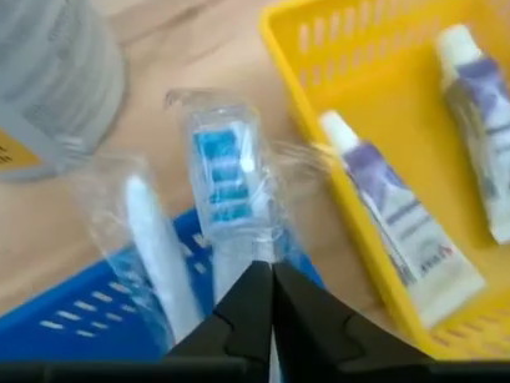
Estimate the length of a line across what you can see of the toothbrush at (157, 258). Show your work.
True size ~ 1.3 cm
Opposite edges: (144, 264), (179, 249)
Apparent size = sqrt((179 - 144)**2 + (264 - 249)**2) = 38 px
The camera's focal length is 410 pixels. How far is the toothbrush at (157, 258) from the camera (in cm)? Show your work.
Depth = focal length * true size / apparent size = 410 * 1.3 / 38 = 14.0 cm
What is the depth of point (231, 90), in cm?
20.9
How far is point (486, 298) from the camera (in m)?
0.172
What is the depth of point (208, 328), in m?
0.069
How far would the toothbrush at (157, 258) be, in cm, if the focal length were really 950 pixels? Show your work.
Depth = focal length * true size / apparent size = 950 * 1.3 / 38 = 32.5 cm
